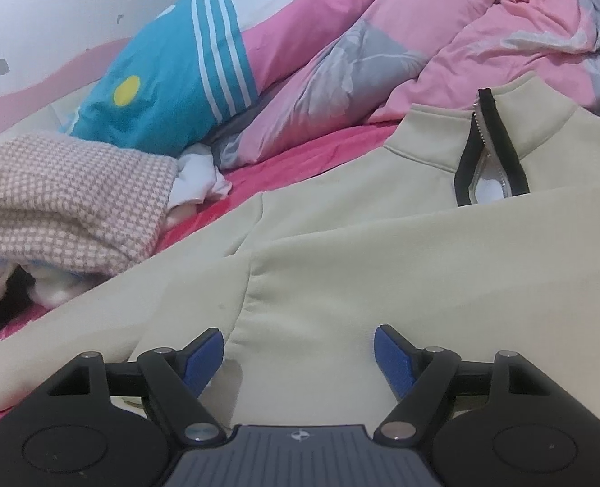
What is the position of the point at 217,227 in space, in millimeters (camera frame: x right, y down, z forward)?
(-74, -15, 299)

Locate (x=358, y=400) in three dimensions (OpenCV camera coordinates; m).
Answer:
(0.023, 0.061, 0.120)

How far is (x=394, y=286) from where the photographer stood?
16.3 cm

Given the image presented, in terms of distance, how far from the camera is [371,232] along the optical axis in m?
0.18

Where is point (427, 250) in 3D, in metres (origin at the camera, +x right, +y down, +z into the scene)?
(0.066, 0.003, 0.167)

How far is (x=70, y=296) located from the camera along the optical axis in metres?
0.33

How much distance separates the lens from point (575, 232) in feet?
0.42

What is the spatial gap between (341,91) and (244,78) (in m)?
0.15

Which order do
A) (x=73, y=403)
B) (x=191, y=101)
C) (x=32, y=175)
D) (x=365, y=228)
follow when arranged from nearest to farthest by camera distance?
(x=73, y=403) < (x=365, y=228) < (x=32, y=175) < (x=191, y=101)

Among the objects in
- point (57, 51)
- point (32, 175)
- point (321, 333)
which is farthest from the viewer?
point (57, 51)

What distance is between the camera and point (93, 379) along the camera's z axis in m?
0.07

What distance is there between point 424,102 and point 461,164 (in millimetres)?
164

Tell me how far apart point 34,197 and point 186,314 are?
272mm

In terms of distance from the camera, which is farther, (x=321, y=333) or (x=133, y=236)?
(x=133, y=236)

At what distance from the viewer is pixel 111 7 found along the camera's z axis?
105.6 centimetres

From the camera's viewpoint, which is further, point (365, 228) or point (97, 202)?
point (97, 202)

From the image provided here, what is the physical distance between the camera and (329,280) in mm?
180

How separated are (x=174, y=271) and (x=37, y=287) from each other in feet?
0.87

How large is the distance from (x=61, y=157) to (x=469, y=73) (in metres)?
0.51

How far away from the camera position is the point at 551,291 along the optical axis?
0.12m

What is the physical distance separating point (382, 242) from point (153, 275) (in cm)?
20.4

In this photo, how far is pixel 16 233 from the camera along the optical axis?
295 millimetres

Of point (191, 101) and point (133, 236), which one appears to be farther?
point (191, 101)
